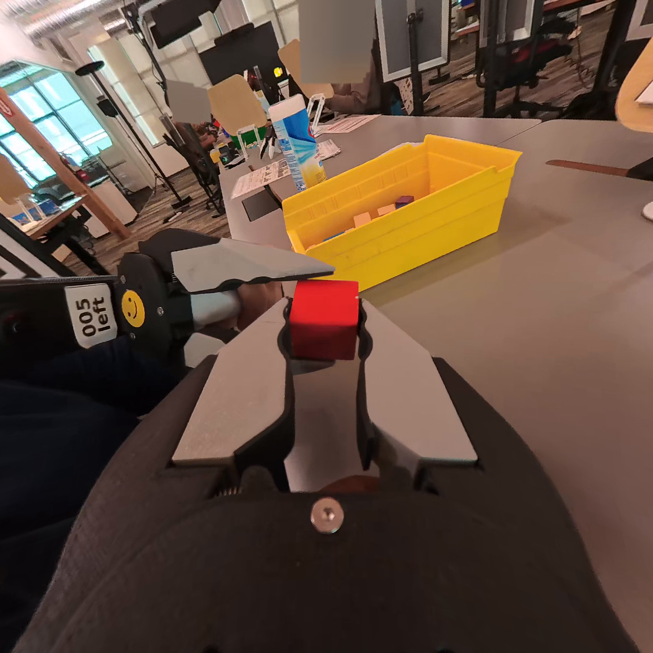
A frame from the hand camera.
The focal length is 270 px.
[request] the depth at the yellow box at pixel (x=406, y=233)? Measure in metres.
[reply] 0.350
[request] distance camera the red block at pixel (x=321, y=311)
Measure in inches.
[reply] 4.8
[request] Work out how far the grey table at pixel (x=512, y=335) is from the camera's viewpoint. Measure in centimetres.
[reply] 28.0
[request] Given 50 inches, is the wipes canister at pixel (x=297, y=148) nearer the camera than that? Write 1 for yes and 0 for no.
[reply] 1
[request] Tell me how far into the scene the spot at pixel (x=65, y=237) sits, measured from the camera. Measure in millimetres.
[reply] 1903
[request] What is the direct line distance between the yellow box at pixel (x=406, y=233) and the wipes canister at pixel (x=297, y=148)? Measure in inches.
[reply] 18.0
